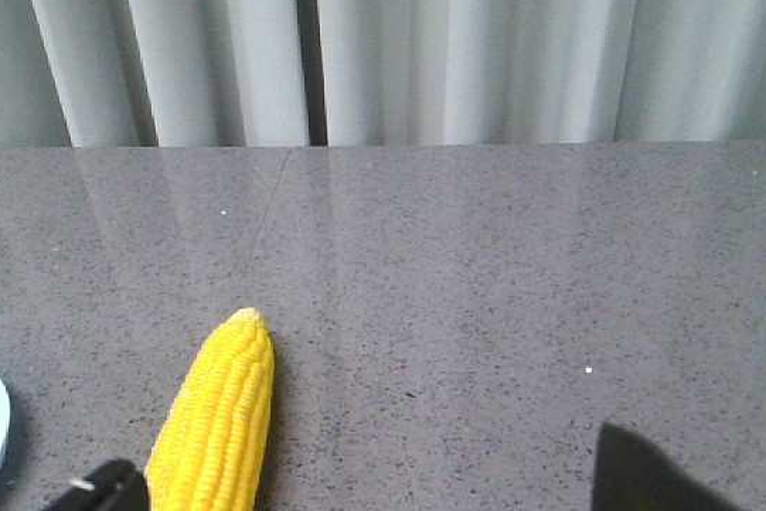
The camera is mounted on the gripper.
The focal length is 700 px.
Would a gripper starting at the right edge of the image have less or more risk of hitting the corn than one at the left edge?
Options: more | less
less
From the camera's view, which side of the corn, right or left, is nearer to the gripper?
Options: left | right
right
